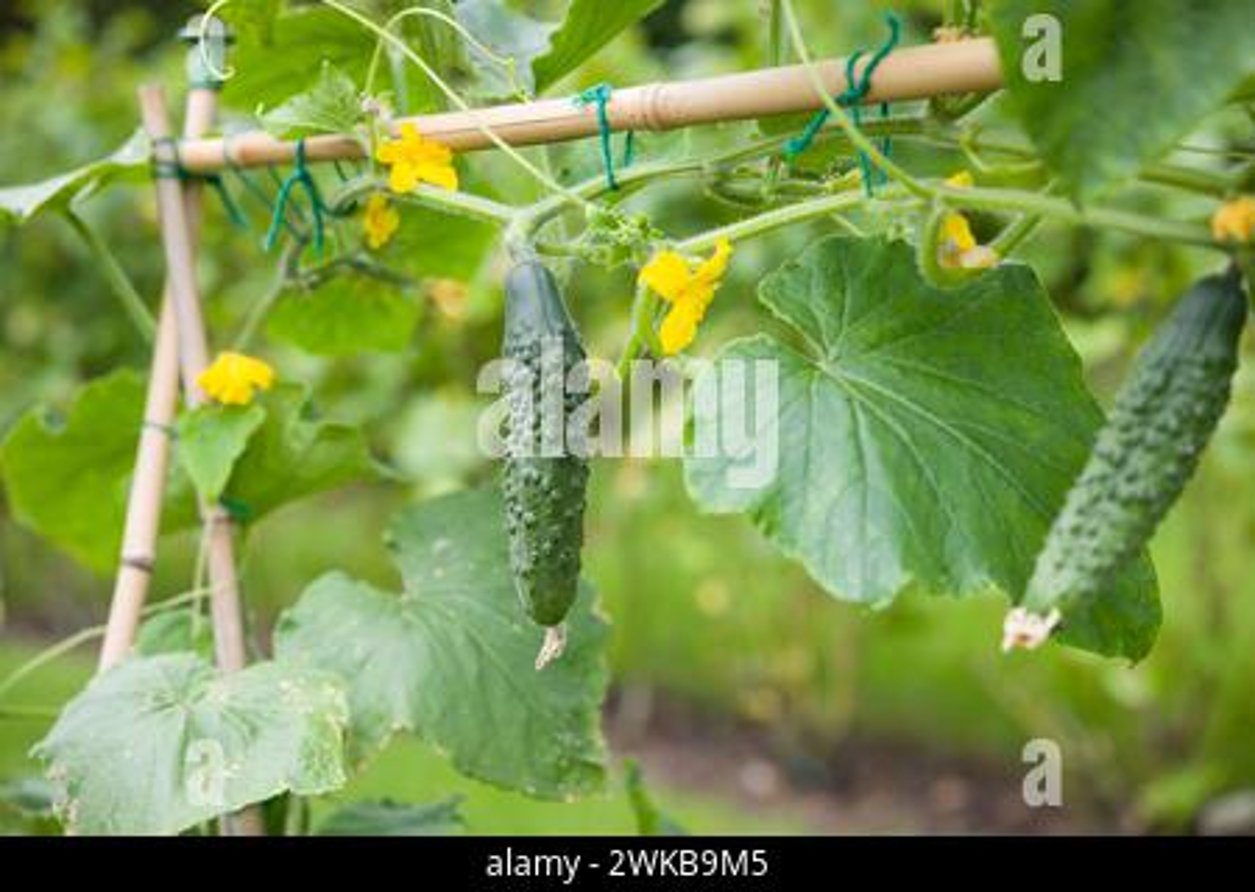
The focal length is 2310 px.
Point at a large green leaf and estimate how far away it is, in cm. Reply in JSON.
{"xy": [910, 433], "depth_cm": 69.8}
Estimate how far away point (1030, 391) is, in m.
0.717
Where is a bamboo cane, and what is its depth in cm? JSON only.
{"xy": [640, 110], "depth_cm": 72.7}
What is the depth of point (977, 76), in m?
0.654
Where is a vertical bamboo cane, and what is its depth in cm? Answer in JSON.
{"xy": [191, 394], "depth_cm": 91.6}
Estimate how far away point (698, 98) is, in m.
0.711
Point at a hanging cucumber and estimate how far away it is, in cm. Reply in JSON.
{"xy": [542, 450], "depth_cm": 68.2}
